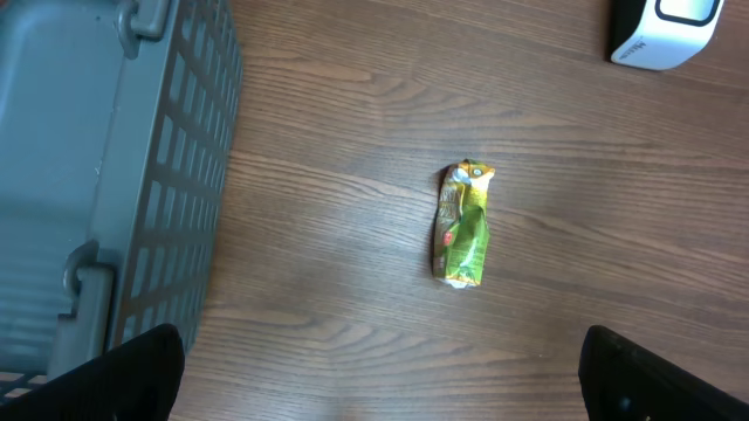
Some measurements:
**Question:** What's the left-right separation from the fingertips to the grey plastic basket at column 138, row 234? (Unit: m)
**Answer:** Left by 0.115 m.

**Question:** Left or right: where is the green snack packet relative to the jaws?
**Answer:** Right.

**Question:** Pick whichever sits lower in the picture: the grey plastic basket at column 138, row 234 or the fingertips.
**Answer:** The fingertips.

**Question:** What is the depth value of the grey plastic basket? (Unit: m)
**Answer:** 0.184 m.

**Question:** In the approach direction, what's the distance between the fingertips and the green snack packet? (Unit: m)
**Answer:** 0.275 m.

